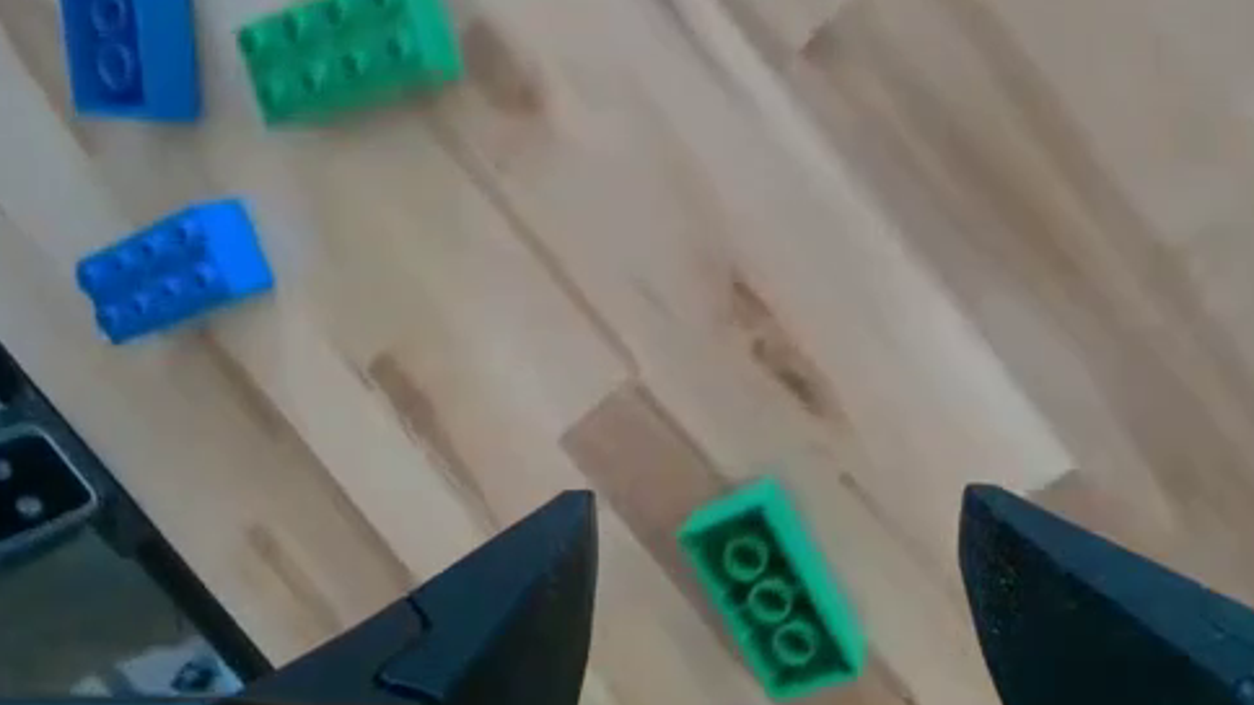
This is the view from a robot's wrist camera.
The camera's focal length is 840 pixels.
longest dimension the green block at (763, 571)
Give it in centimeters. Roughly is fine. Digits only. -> 7
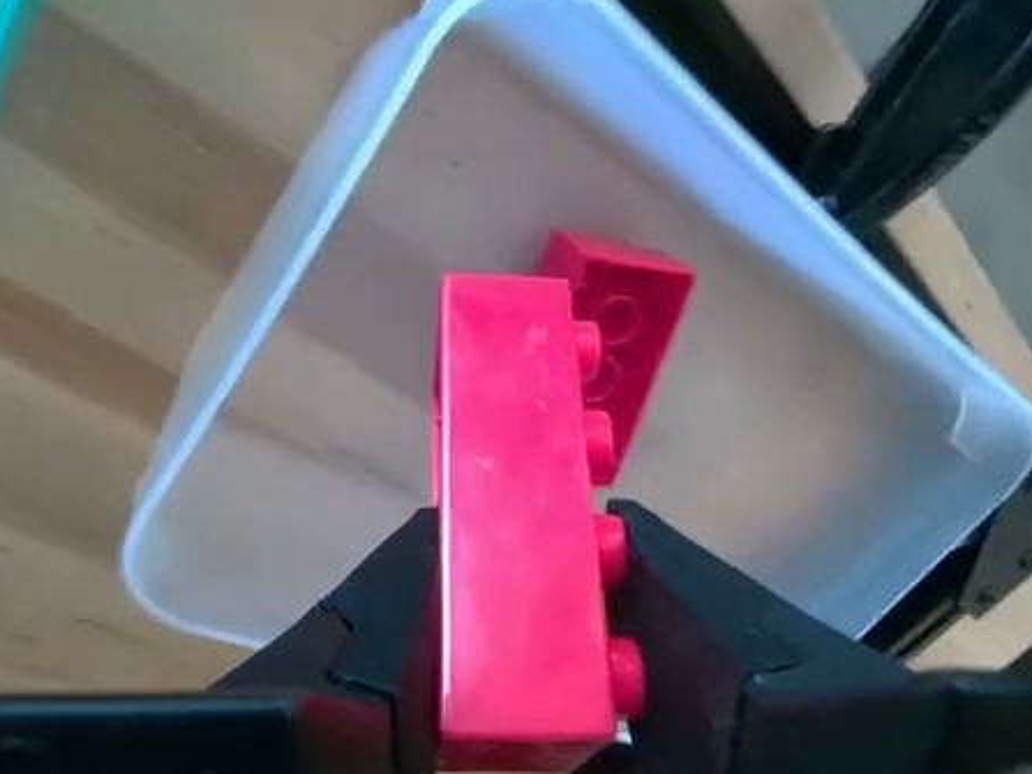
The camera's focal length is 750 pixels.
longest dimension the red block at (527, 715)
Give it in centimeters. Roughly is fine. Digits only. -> 6
